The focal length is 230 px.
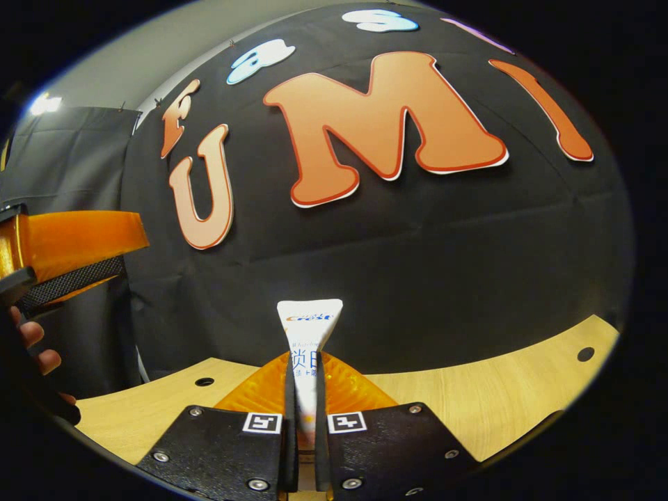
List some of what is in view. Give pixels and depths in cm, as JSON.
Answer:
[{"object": "toothpaste", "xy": [308, 334], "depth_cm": 13.9}]

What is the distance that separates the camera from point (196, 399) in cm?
30.4

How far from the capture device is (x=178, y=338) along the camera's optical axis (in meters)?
0.539

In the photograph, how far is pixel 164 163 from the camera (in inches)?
19.97

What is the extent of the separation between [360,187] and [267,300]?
300mm

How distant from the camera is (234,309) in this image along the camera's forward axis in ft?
1.536

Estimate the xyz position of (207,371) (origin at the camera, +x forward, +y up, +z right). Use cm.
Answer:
(45.4, -38.3, -33.5)

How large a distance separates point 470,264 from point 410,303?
0.377 ft

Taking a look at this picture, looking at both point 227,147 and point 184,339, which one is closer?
point 227,147

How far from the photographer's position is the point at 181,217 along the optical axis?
0.498 metres

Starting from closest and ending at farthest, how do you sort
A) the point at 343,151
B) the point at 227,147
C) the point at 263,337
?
the point at 343,151 → the point at 227,147 → the point at 263,337

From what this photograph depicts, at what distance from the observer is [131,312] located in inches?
19.91

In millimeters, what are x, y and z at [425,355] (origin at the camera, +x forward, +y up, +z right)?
(331, -204, 169)

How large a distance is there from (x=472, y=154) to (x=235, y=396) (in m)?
0.383

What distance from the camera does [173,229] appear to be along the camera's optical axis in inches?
20.45

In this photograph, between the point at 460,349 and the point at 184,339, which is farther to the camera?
the point at 184,339

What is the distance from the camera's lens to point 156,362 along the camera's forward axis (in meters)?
0.513

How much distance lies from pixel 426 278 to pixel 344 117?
0.311 metres
